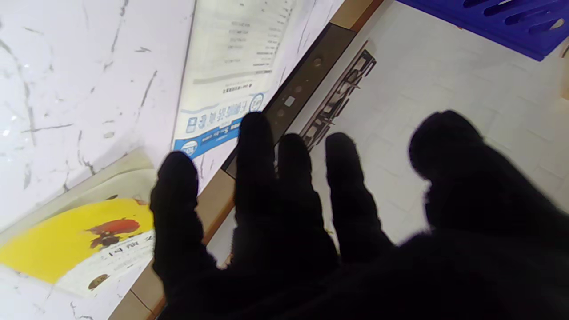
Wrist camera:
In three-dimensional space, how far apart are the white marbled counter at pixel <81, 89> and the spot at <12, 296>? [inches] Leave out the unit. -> 8.7
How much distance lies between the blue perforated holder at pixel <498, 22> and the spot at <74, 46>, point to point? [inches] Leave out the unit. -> 13.9
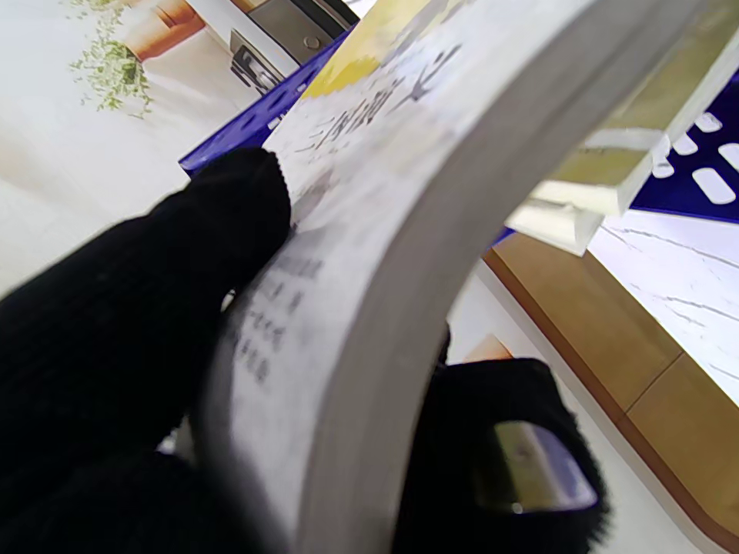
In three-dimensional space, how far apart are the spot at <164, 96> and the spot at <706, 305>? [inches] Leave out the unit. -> 29.9
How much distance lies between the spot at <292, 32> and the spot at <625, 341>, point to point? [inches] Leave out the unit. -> 28.5
